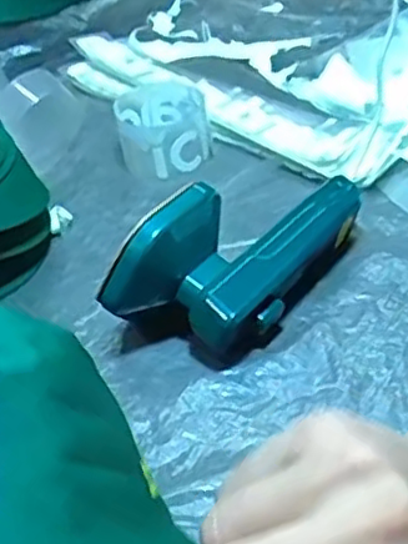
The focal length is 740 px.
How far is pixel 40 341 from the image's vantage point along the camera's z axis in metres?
0.23

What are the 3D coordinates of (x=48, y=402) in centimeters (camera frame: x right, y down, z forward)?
(-4.5, 3.8, 21.4)

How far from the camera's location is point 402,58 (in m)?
0.68

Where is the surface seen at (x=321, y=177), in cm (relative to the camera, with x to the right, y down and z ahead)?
(9.1, -7.1, 58.3)

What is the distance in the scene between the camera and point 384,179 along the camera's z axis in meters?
0.57

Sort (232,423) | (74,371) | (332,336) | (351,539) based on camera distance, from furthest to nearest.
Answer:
(332,336) → (232,423) → (74,371) → (351,539)

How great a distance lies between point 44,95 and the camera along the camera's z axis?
63.2 cm

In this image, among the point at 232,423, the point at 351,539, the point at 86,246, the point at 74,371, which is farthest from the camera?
the point at 86,246

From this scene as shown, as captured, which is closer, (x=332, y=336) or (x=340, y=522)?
(x=340, y=522)

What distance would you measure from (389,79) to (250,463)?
52.3 cm

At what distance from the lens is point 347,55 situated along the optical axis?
719 mm

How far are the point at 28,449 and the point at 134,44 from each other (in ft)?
2.12

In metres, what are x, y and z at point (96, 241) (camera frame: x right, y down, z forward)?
(-0.079, -0.021, 0.561)

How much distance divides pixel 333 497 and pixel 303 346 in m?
0.26

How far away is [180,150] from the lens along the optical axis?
60.5 centimetres

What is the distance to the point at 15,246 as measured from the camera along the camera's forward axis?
518 mm

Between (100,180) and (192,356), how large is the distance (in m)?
0.22

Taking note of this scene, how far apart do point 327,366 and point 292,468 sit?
0.24 metres

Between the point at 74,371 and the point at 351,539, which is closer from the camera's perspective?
the point at 351,539

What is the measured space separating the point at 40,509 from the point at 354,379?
26.7 cm

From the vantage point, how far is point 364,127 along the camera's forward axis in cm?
58.1

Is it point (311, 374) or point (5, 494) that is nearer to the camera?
point (5, 494)

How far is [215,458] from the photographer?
390 mm
